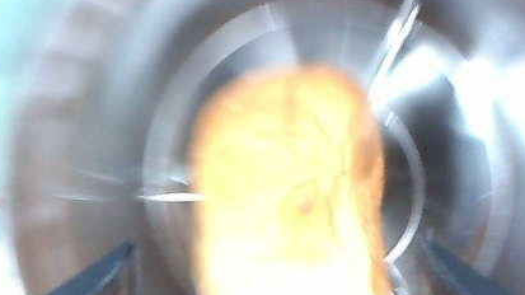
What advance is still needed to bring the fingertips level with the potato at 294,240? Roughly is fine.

I'd say 1 centimeter.

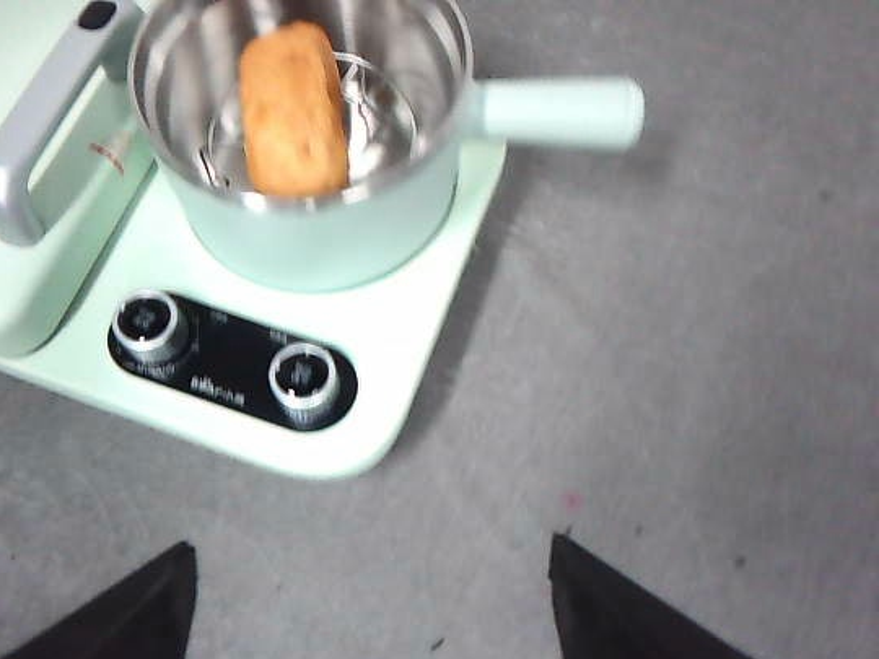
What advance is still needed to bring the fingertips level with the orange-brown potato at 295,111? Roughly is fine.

I'd say 25 centimeters.

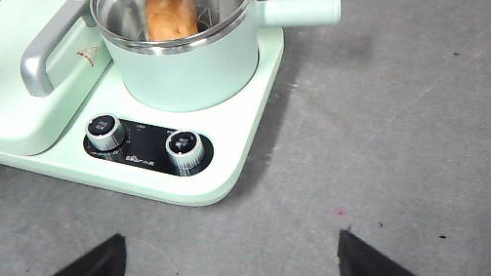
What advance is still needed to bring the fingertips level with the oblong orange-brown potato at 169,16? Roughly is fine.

I'd say 32 centimeters.

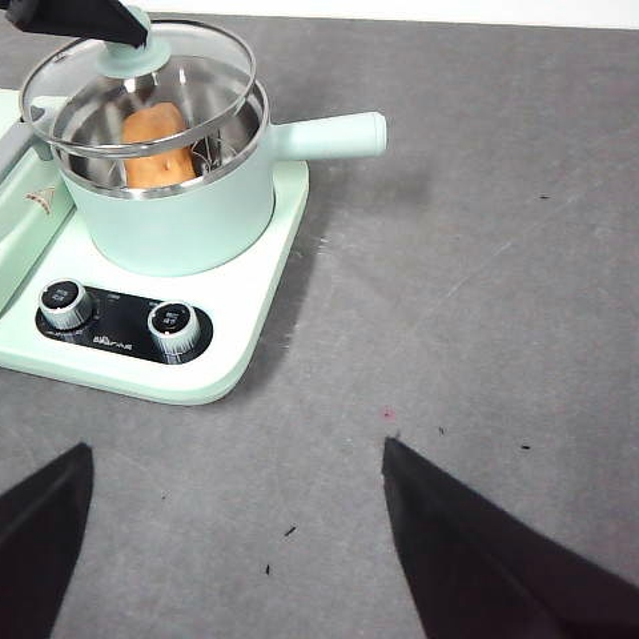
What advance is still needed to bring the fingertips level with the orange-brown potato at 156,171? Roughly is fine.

I'd say 32 centimeters.

